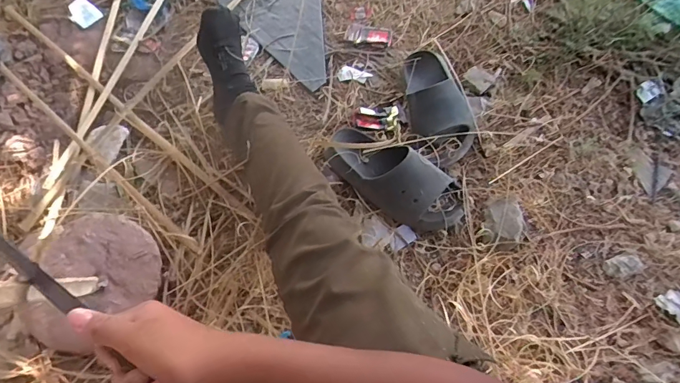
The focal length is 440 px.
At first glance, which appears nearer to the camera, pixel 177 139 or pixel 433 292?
pixel 433 292

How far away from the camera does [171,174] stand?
2.892ft

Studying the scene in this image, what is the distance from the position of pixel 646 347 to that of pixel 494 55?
1.991 feet

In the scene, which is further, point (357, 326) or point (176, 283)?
point (176, 283)

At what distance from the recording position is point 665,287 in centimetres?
72.7

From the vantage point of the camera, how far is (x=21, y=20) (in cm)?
100.1

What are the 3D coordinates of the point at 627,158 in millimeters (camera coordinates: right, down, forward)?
(540, -63, 823)

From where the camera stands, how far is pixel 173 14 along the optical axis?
41.26 inches

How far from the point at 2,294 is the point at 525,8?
105.3 centimetres

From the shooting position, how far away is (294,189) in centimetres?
67.7

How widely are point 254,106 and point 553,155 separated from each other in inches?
22.72

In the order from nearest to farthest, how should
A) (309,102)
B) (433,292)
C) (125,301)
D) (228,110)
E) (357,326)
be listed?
(357,326), (125,301), (433,292), (228,110), (309,102)

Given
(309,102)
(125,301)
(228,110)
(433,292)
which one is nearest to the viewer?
(125,301)

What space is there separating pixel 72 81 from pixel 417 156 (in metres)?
0.779

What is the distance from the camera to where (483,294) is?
0.748m

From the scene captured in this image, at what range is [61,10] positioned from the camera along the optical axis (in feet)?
3.352

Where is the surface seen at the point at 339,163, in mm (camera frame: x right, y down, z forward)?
(-1, -54, 838)

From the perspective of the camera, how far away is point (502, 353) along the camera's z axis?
68.5 cm

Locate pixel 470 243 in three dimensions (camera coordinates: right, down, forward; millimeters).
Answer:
(234, 93, 786)

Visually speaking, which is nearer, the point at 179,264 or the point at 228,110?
the point at 179,264

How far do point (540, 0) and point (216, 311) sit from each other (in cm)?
93.4

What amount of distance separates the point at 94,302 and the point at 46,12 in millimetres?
736

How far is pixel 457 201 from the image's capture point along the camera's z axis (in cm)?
80.9
